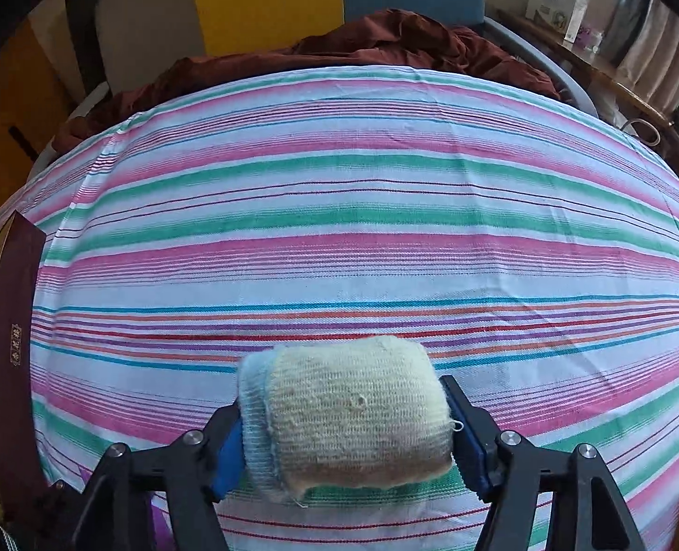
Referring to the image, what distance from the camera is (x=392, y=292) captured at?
0.136 metres

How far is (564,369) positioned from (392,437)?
110 millimetres

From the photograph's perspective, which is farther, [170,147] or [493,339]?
[170,147]

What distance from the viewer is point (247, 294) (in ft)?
0.454

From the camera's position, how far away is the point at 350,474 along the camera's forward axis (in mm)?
73

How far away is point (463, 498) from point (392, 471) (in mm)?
55

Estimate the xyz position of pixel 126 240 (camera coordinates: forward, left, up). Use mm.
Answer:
(160, 149, 28)

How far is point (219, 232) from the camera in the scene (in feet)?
0.513

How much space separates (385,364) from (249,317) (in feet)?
0.244

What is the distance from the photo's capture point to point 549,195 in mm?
163

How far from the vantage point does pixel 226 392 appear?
117 millimetres

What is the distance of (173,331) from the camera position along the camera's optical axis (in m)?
0.131

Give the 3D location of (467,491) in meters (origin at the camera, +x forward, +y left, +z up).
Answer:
(0.091, -0.057, -0.094)

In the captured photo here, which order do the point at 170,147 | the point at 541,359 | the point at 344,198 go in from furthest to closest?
the point at 170,147, the point at 344,198, the point at 541,359

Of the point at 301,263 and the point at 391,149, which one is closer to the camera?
the point at 301,263

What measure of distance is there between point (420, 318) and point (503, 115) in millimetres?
219

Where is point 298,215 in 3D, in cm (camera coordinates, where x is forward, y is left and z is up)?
(15.9, 2.3, 3.4)

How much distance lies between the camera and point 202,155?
0.192m

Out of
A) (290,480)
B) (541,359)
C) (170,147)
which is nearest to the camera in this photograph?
(290,480)

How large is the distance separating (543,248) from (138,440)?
0.846 feet

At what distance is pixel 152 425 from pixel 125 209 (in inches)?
6.32

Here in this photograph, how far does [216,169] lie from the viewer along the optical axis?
7.14 inches

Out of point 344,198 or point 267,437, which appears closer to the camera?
point 267,437
